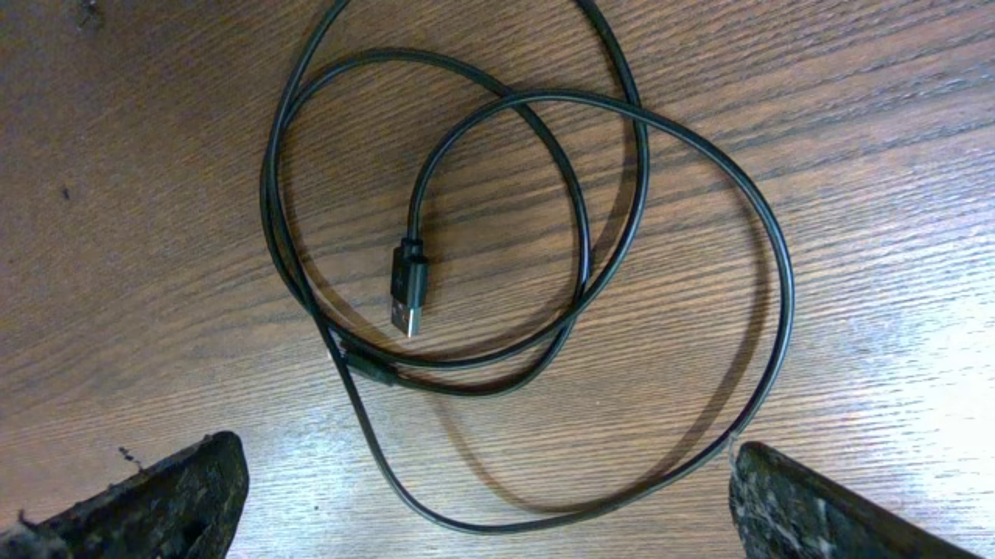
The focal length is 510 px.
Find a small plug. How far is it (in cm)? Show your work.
Position in the image: (409, 270)
Edge pixels: (408, 239), (408, 336)
Apparent span = 336 - 239 = 97 px
Actual span: about 3.4 cm
Distance = focal length * actual span / apparent span = 510 * 3.4 / 97 = 17.9 cm
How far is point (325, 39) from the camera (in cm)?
16.4
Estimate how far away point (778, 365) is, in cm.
14.8
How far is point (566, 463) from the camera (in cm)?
18.7
